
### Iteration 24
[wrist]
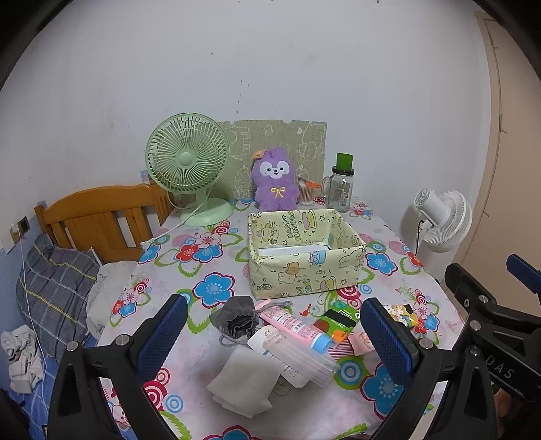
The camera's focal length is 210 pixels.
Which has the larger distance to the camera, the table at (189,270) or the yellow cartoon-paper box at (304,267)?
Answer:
The table
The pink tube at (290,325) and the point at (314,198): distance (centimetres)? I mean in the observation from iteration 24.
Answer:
55.5 cm

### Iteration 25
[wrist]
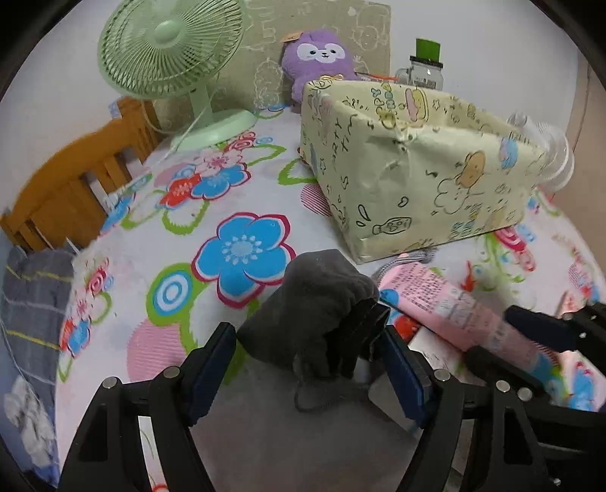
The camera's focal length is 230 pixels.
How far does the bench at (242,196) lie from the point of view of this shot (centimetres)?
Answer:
22.4 cm
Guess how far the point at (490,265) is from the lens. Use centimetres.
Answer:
15.2 cm

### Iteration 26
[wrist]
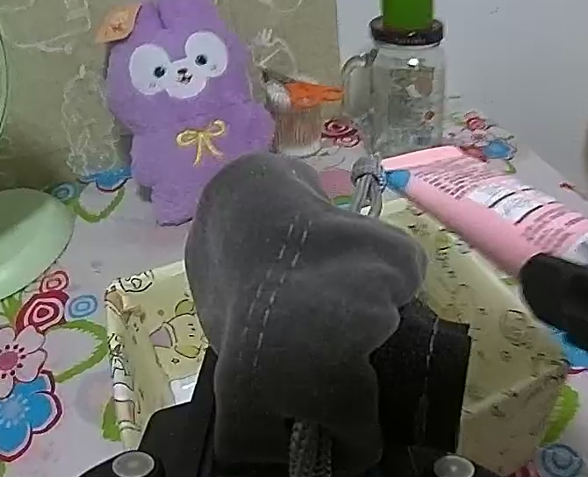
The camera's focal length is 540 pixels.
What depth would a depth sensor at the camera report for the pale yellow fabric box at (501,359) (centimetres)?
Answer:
26.4 cm
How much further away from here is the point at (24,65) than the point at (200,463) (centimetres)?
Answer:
41.5 cm
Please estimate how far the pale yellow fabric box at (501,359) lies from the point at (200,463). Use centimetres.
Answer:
22.2 cm

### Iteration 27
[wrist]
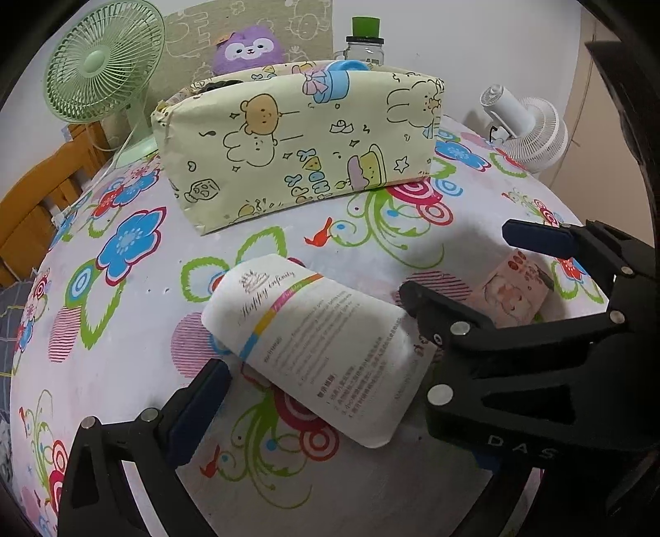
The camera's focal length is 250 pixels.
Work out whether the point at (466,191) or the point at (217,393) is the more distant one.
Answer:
The point at (466,191)
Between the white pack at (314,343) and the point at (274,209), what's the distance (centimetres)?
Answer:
10.9 cm
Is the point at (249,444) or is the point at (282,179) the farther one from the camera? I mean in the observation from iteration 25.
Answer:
The point at (282,179)
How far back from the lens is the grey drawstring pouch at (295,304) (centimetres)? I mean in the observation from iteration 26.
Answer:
7.9 cm
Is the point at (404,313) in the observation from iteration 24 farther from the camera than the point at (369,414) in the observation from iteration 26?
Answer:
Yes
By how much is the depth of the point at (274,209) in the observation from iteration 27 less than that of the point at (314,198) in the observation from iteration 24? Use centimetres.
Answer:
58.3 cm
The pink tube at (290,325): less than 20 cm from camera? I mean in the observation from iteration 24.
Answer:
No
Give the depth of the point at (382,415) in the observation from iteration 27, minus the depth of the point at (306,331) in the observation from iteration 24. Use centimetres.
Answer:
-18.0 cm
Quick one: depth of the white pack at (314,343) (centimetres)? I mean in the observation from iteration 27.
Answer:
10.9 cm
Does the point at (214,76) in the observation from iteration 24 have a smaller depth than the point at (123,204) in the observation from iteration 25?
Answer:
No
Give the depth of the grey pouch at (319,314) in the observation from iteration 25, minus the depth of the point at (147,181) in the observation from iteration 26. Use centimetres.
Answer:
-38.9 cm
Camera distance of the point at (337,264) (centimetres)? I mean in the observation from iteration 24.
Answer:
33.3 cm
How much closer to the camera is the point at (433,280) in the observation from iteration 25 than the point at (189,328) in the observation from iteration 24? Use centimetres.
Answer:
17.4 cm
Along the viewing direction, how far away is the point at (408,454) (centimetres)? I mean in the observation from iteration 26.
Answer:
8.5 cm
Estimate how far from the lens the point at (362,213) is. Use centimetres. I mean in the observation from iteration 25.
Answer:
12.2 cm
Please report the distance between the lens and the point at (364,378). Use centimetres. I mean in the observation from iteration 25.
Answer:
11.6 cm
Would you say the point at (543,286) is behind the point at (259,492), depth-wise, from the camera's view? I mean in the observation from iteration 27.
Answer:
Yes
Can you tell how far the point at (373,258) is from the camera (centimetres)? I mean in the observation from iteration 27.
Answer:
15.4 cm
